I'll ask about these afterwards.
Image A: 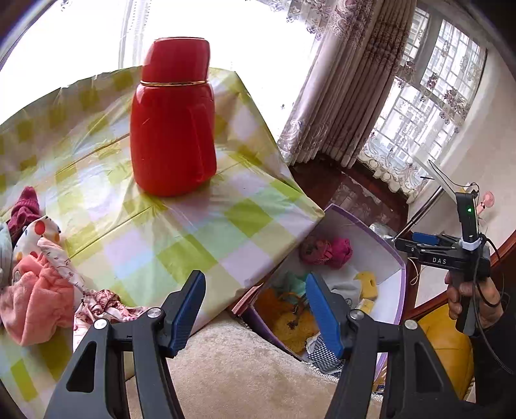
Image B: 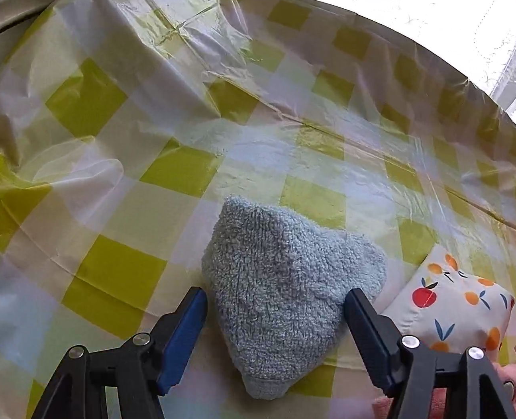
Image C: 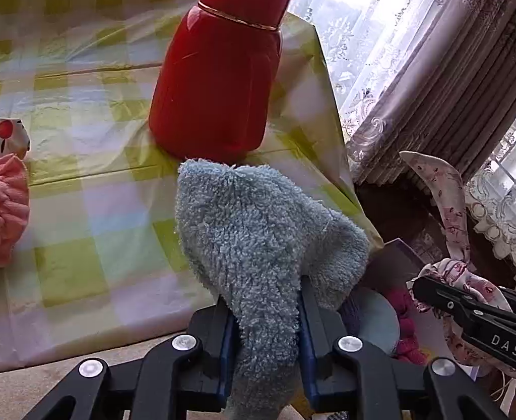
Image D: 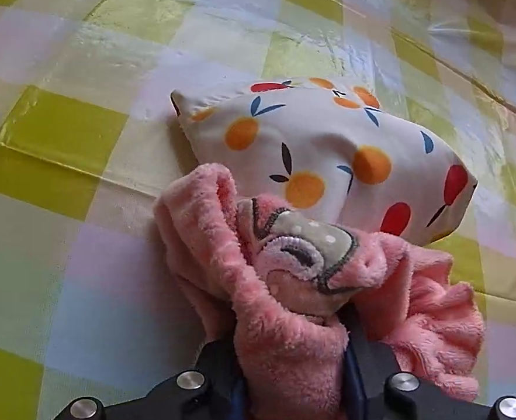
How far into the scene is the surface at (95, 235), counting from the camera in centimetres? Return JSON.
{"result_cm": 12.8}
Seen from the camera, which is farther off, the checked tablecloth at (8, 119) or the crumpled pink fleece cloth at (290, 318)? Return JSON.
{"result": "checked tablecloth"}
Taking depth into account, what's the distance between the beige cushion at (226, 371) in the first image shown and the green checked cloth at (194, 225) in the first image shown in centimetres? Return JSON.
{"result_cm": 18.7}
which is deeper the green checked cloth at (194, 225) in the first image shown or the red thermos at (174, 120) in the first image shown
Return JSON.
{"result": "green checked cloth"}
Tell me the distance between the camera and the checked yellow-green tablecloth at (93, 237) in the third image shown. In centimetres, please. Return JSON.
{"result_cm": 24.0}
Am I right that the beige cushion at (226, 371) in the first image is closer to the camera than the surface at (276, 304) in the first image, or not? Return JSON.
{"result": true}
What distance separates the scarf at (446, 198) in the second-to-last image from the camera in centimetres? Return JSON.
{"result_cm": 20.5}
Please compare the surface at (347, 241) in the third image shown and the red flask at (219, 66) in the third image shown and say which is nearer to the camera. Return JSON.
{"result": "surface at (347, 241) in the third image shown"}
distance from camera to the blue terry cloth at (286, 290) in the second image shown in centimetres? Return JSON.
{"result_cm": 10.5}
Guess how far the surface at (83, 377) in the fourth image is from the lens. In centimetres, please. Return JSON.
{"result_cm": 10.5}
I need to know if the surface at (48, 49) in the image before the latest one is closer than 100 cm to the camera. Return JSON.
{"result": true}
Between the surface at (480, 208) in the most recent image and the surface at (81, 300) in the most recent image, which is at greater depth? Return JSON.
{"result": "surface at (480, 208) in the most recent image"}
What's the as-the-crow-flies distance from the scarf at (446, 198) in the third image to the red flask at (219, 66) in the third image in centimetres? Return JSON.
{"result_cm": 23.0}
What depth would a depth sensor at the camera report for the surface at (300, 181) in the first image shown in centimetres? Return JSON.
{"result_cm": 151.9}
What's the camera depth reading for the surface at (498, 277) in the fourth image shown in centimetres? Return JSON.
{"result_cm": 20.5}
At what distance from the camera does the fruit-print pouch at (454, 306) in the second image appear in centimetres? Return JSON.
{"result_cm": 11.0}
